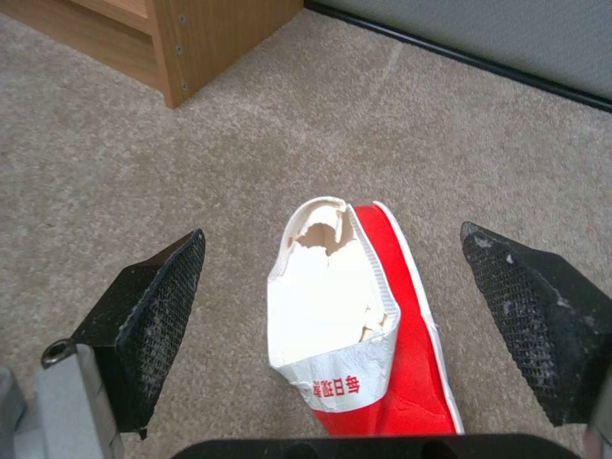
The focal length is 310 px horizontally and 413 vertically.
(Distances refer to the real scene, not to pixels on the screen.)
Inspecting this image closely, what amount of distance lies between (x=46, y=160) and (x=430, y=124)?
0.401m

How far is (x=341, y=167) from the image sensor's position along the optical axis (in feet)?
1.042

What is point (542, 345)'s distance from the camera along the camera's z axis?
0.278 feet

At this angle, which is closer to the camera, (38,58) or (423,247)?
(423,247)

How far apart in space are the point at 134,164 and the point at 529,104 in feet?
1.545

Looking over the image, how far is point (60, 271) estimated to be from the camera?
23.3cm

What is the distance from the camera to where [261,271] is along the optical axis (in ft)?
0.810

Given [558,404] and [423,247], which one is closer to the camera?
[558,404]

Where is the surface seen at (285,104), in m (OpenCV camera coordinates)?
(-0.024, -0.111, 0.369)

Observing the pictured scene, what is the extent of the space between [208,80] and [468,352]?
0.352m

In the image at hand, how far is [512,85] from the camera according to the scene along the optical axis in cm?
41.9

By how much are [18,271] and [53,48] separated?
0.271m

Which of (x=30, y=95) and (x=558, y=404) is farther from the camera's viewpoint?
(x=30, y=95)

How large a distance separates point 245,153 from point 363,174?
0.401 feet

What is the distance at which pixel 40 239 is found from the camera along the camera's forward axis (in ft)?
0.808

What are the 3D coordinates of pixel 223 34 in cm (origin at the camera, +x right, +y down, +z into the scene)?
(-10.3, -18.1, 38.3)

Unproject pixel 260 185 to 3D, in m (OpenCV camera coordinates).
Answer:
(-0.044, -0.032, 0.298)

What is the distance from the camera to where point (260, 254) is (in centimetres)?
25.6

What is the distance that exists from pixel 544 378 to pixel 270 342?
145mm

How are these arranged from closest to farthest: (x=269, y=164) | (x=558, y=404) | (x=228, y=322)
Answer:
1. (x=558, y=404)
2. (x=228, y=322)
3. (x=269, y=164)

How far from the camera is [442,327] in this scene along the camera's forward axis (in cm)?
23.1

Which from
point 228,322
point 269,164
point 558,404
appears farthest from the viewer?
point 269,164

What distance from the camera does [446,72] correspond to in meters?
0.425
